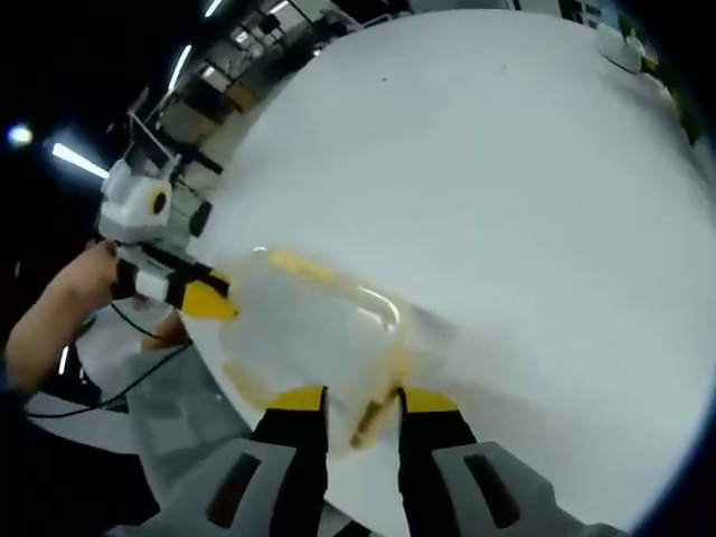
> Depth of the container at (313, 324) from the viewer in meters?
Approx. 0.243 metres
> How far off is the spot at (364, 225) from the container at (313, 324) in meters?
Approx. 0.118 metres
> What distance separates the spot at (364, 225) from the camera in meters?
Approx. 0.247 metres
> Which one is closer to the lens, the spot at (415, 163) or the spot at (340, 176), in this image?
The spot at (415, 163)
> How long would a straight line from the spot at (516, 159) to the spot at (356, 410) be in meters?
Approx. 0.289 metres
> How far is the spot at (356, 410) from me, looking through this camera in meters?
Approx. 0.194 metres
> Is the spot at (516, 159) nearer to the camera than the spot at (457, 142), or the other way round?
The spot at (516, 159)
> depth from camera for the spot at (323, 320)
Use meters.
Approx. 0.238 metres
